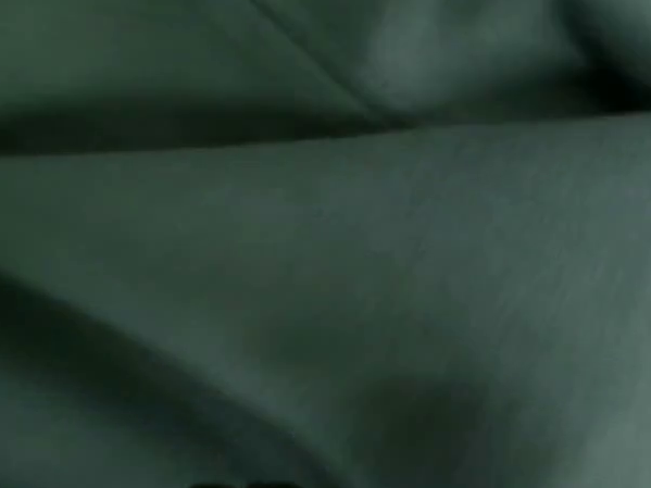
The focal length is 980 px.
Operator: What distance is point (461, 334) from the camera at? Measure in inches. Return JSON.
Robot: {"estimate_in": 7.2}
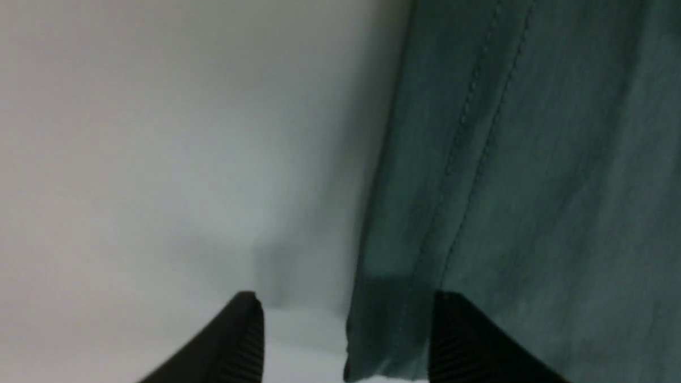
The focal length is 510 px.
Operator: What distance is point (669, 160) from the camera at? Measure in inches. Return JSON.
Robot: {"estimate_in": 4.2}
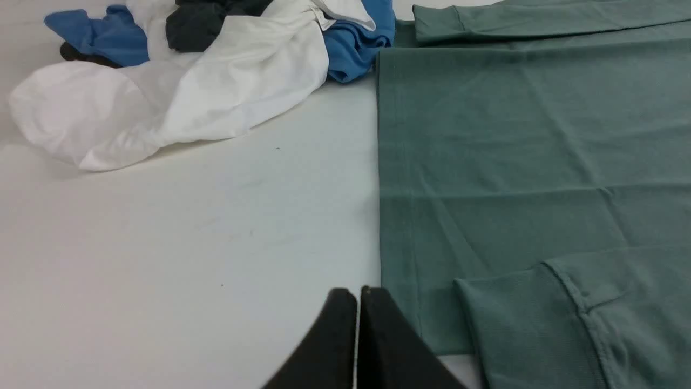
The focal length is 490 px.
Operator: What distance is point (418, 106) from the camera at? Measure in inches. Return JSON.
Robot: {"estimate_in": 17.6}
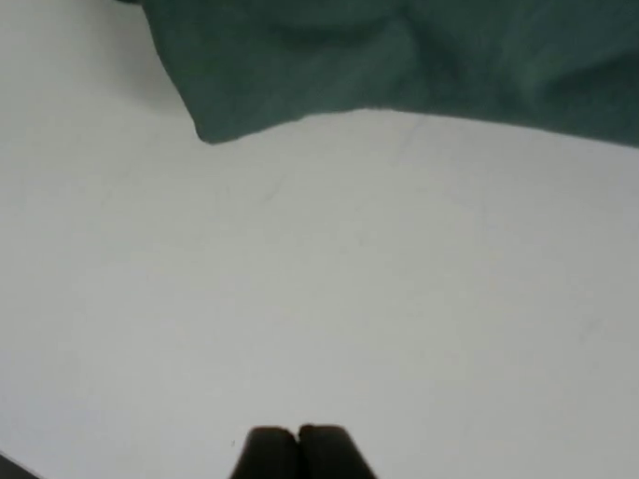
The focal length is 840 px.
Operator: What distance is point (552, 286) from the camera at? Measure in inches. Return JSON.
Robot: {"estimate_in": 9.3}
